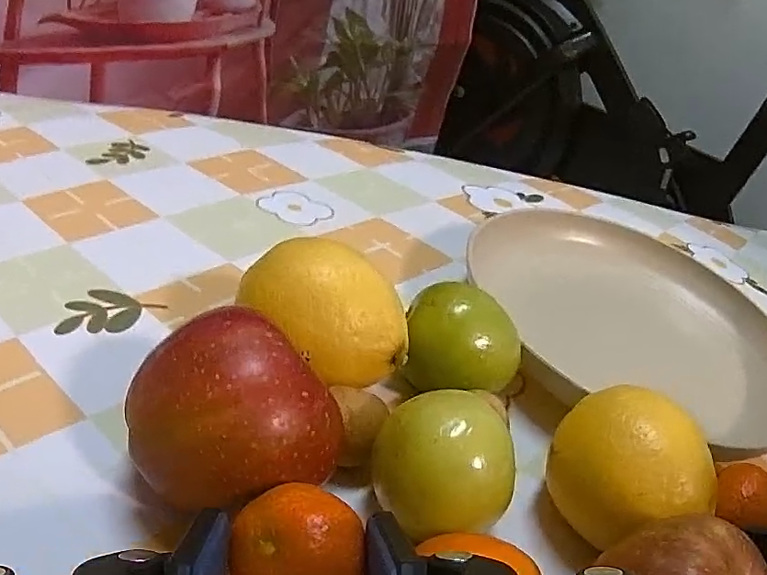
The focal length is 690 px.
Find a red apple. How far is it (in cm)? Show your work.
Position in the image: (233, 408)
Opposite edges: (128, 435), (323, 381)
Size in pixels = √((323 - 128)² + (435 - 381)²) = 202 px
Real size ≈ 5.6 cm
Distance from the camera = focal length · real size / size in pixels = 690 · 5.6 / 202 = 19.1 cm
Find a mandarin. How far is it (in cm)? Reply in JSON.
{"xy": [296, 555], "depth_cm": 14.3}
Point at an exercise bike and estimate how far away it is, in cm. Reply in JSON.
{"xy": [615, 73], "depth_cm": 115.1}
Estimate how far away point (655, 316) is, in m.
0.351
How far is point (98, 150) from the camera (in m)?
0.415
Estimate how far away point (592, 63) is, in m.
1.182
